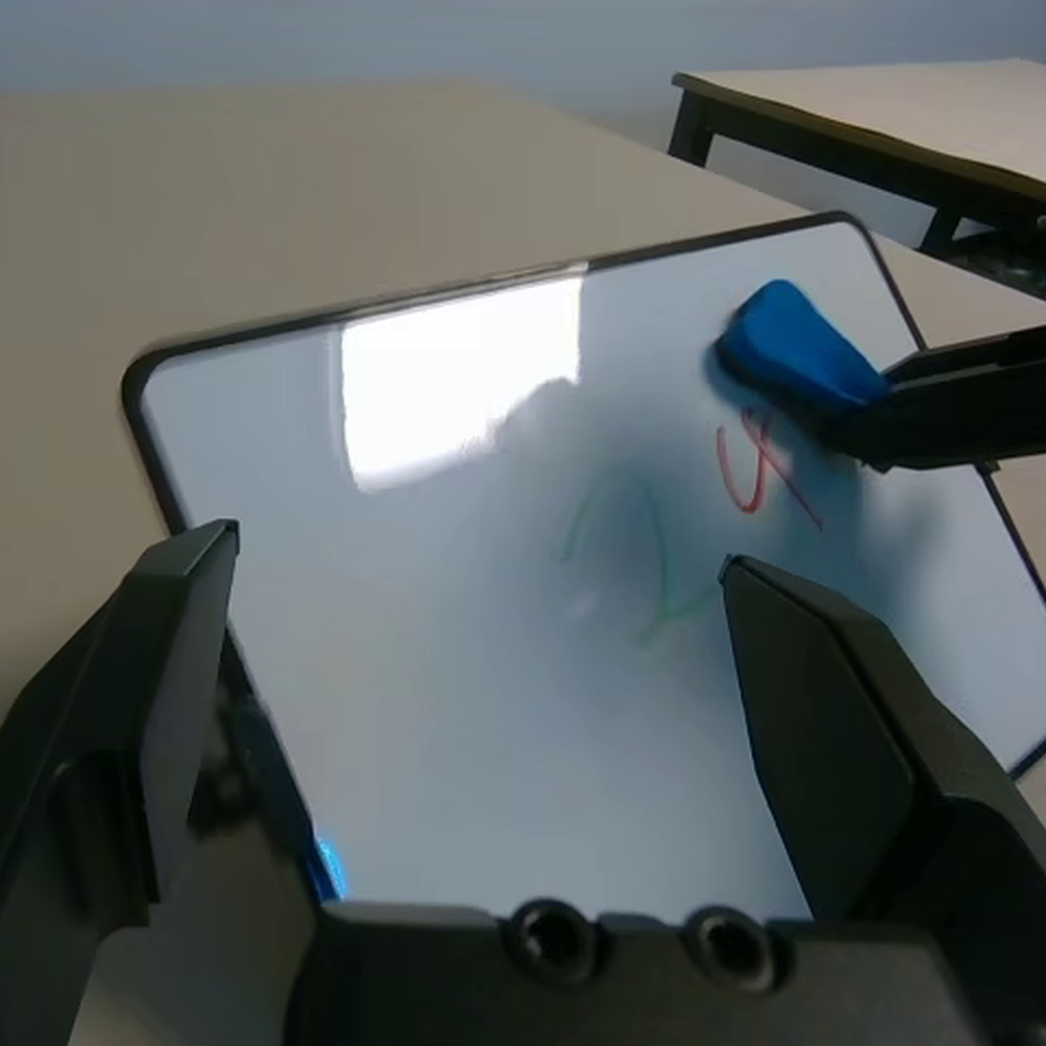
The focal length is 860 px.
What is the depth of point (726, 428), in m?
0.183
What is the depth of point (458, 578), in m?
0.149
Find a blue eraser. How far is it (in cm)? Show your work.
Location: (785, 349)
Endpoints: (744, 306), (846, 411)
Size in pixels = sqrt((846 - 744)^2 + (411 - 306)^2) = 146 px
Real size: about 3.2 cm
Distance = focal length * real size / size in pixels = 860 * 3.2 / 146 = 18.8 cm
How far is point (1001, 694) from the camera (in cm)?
19.6
